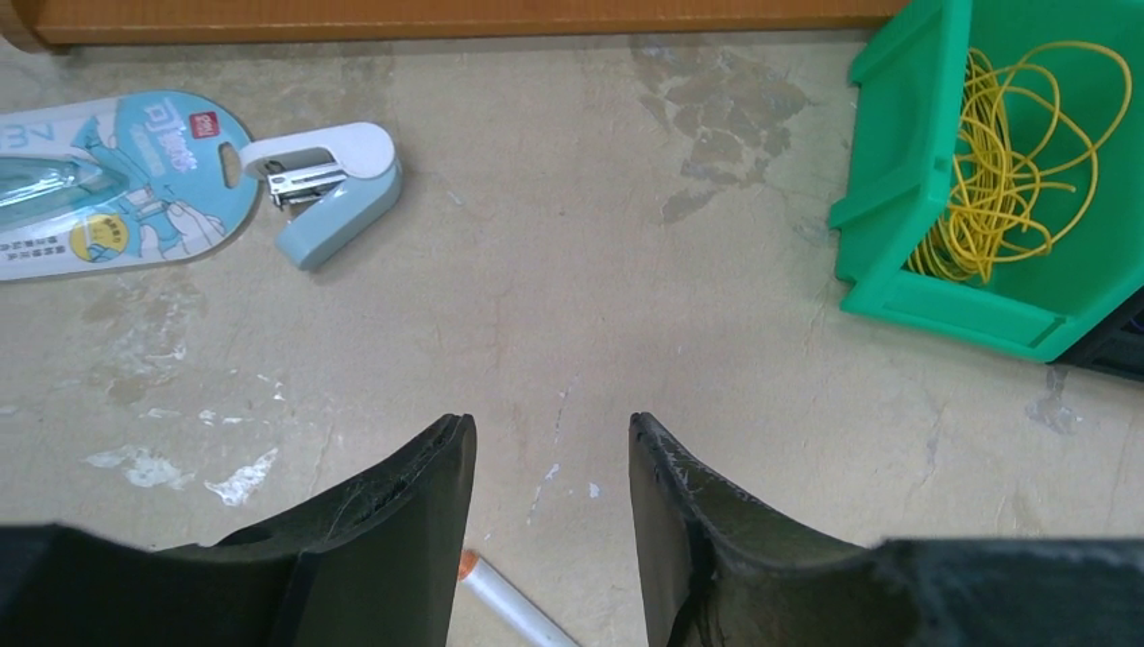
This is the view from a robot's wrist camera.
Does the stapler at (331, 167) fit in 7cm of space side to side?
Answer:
Yes.
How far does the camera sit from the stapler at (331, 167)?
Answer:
25.4cm.
